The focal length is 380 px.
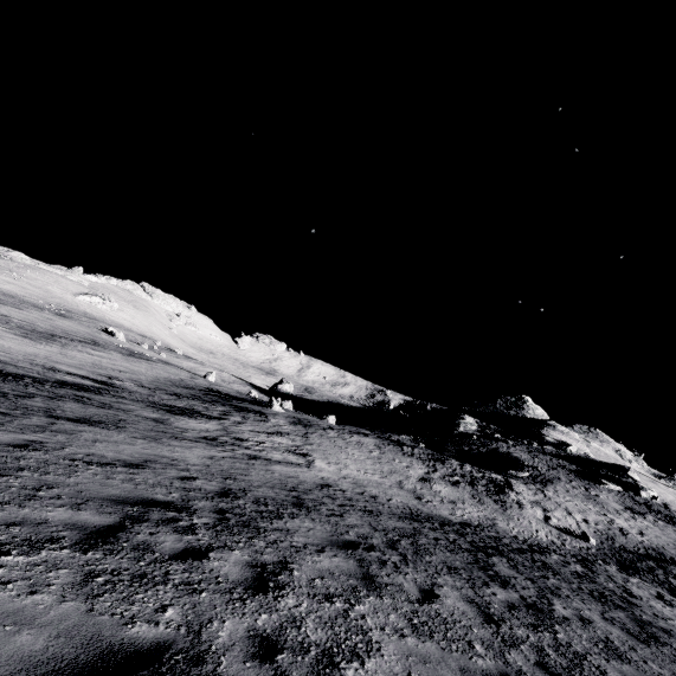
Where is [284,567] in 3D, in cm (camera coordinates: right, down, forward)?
(-82, 354, 569)

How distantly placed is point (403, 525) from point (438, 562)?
3110 millimetres

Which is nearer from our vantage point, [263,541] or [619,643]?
[263,541]

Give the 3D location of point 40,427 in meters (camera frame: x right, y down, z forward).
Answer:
(-7.18, 2.22, 9.09)

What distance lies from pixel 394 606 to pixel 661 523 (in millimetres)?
37252

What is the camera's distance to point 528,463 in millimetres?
41667

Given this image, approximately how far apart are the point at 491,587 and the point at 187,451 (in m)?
9.37

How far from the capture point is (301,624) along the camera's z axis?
4249 millimetres

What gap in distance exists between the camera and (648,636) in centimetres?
801

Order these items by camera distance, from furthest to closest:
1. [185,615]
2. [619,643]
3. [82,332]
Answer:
[82,332]
[619,643]
[185,615]

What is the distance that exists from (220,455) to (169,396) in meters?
12.2

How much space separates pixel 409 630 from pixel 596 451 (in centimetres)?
7334

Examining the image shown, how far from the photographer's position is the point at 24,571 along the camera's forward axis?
143 inches

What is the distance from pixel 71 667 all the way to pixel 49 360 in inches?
932

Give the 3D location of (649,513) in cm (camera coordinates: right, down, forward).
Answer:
(2773, 1578, 3323)

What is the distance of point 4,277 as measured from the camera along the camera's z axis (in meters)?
70.8

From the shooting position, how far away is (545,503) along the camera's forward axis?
84.2 ft

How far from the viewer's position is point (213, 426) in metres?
19.5

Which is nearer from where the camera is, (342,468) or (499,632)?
(499,632)

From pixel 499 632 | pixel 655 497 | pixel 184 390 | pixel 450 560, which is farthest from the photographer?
pixel 655 497

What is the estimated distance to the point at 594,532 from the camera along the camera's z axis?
22612mm

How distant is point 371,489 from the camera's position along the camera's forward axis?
17.0 m
